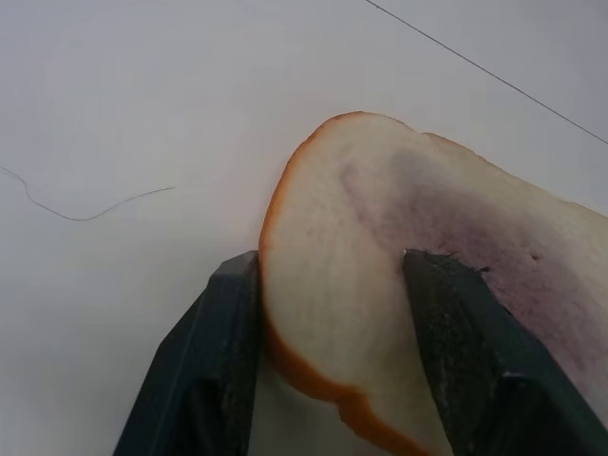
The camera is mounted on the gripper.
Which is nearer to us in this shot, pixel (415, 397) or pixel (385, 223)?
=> pixel (415, 397)
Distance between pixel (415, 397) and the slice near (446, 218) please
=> 0.053 m
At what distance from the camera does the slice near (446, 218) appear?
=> 0.113 m
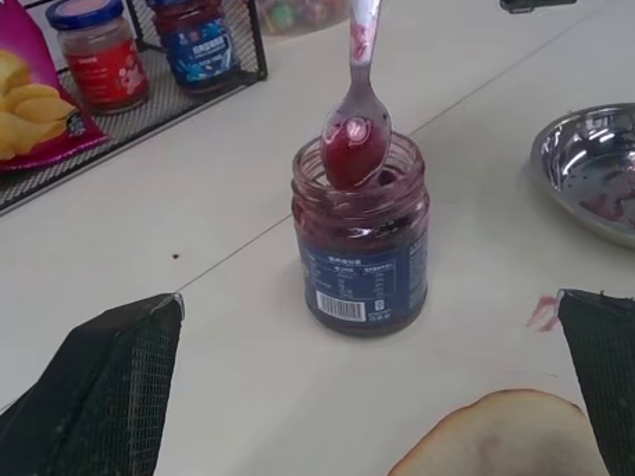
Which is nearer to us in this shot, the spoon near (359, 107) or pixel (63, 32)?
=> the spoon near (359, 107)
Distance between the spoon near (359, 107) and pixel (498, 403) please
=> 0.123 m
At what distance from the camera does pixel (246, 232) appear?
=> 0.330 m
